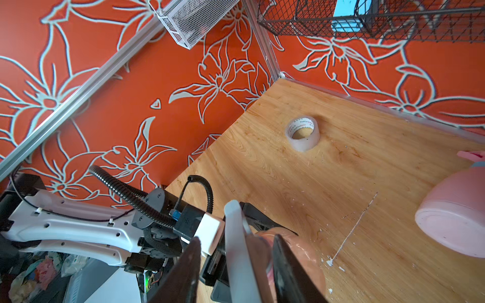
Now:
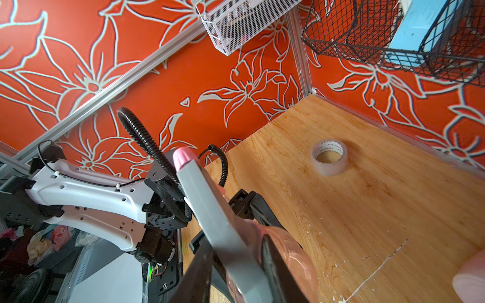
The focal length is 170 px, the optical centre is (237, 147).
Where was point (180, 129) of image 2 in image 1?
[155, 133]
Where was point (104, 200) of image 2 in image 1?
moved
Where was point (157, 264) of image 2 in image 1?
[152, 272]
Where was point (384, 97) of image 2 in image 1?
[343, 69]
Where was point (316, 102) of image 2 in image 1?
[285, 85]
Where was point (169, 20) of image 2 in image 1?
[123, 20]
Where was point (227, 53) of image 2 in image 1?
[189, 47]
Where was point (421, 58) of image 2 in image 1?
[358, 21]
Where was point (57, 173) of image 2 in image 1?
moved
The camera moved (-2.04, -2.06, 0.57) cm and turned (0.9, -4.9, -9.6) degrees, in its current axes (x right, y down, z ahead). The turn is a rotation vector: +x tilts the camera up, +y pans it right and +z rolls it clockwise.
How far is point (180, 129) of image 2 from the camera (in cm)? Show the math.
Match in image 1: (155, 133)
Lens distortion: small
Corrected for the turn = (155, 133) rotated by (-0.9, 4.9, 9.6) degrees = (175, 124)
Parallax in x = 175 - 180 = -5 px, too small to triangulate
Depth by eye ≈ 70.8 cm
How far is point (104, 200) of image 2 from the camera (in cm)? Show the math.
Match in image 1: it moved, so can't triangulate
Depth by eye ≈ 30.5 cm
